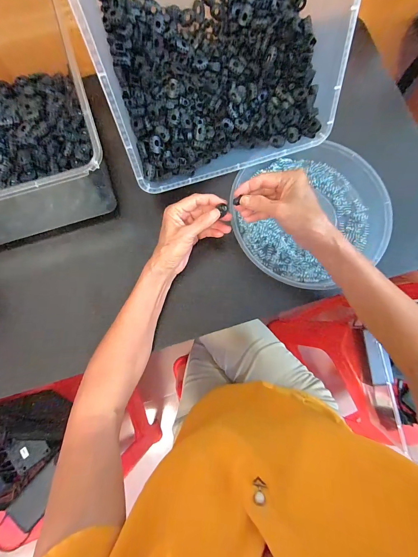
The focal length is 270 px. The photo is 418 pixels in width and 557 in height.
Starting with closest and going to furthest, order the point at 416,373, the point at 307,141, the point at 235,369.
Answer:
the point at 416,373 → the point at 307,141 → the point at 235,369

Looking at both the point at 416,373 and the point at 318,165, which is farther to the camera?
the point at 318,165

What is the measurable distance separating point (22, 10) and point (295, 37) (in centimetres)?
38.0

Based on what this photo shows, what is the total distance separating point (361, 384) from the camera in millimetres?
655

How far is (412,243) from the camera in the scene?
1.572 feet

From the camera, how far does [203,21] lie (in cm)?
36.9

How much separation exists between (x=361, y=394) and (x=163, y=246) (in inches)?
24.59

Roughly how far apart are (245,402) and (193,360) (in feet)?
0.56

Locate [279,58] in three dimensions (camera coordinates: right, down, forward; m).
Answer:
(0.097, -0.305, 0.368)

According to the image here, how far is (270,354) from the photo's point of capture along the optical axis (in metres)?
0.53

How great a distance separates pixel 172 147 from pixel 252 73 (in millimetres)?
155

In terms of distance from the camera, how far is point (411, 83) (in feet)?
1.99

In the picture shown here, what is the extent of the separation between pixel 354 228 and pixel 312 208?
0.16m

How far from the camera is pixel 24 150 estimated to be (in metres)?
0.35

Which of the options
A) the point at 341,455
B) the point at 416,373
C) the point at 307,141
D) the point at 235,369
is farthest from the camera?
the point at 235,369

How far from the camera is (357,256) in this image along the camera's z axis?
12.00 inches

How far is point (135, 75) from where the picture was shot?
343 millimetres

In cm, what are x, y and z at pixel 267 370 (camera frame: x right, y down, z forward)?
(11.4, 18.0, 51.6)

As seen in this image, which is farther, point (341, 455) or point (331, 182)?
point (331, 182)

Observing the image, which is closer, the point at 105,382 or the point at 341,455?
the point at 341,455

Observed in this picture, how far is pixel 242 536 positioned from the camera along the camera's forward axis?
197 millimetres

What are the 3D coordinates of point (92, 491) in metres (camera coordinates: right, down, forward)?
(-0.113, 0.206, 0.257)

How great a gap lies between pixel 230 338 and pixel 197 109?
40.5 centimetres
